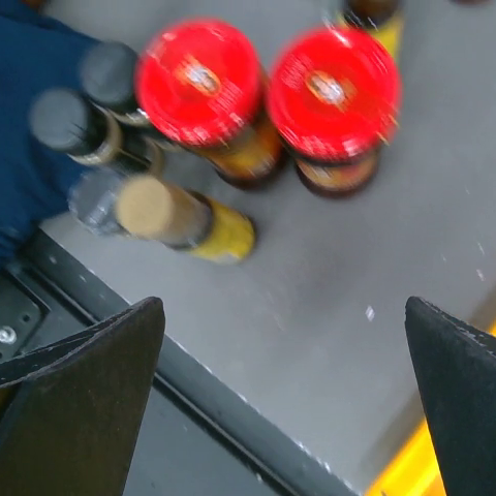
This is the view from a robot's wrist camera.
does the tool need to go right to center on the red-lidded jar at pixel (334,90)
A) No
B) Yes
B
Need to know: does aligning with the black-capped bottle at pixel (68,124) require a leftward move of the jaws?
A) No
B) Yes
B
